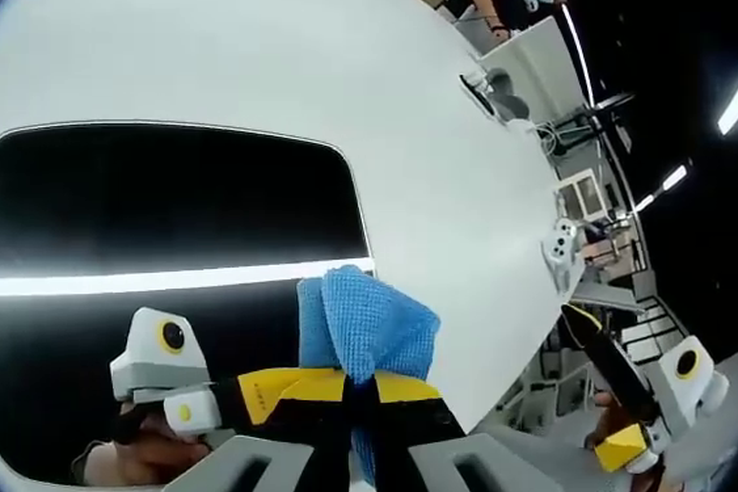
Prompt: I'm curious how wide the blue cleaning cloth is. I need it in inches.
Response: 1.8

